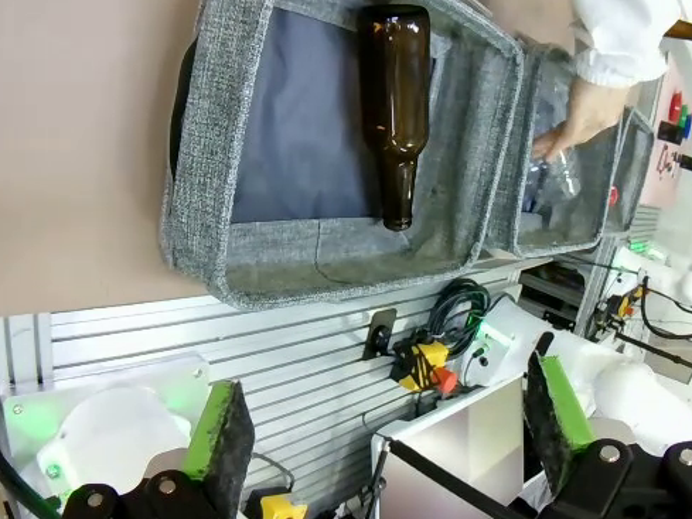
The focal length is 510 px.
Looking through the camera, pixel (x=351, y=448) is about 34.6 inches away.
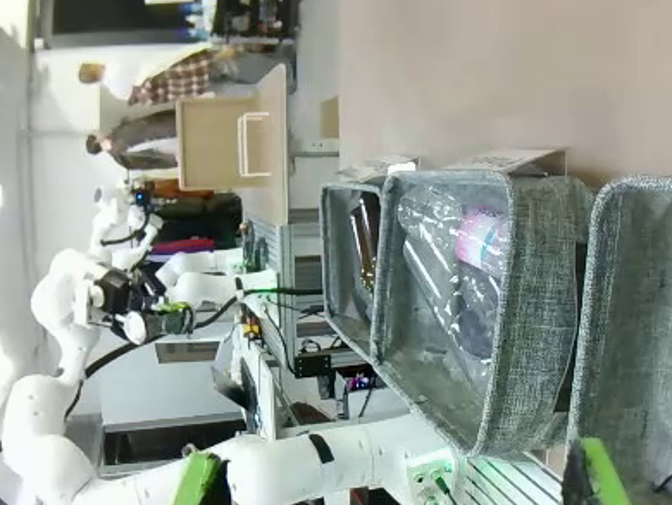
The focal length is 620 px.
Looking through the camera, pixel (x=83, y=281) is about 43.3 inches away.
